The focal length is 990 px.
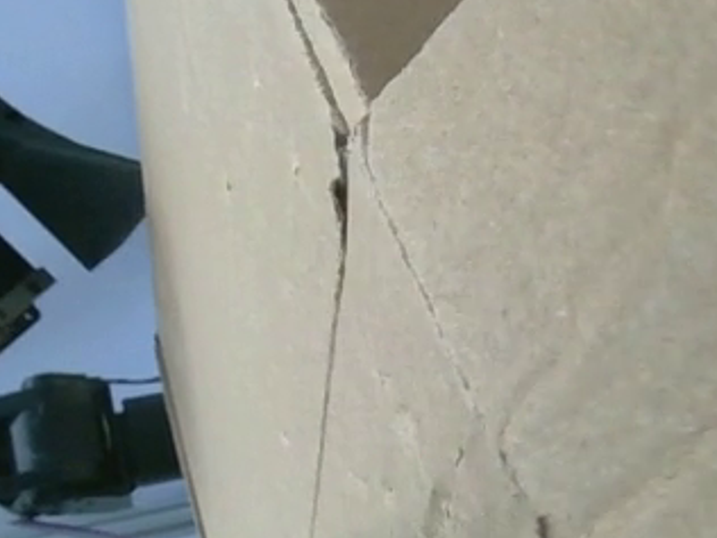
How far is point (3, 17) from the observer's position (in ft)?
2.721

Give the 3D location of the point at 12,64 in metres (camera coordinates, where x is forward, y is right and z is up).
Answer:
(0.841, -0.277, 0.162)

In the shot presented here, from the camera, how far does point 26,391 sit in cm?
64.4

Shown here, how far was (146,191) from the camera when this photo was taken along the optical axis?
1.187 feet

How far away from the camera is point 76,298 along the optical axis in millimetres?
925

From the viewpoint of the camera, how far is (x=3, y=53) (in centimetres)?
83.7

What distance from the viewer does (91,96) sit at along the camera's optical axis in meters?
0.868

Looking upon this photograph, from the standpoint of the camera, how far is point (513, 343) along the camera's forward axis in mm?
97

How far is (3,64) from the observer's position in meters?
0.839

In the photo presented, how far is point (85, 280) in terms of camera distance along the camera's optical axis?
0.923 meters
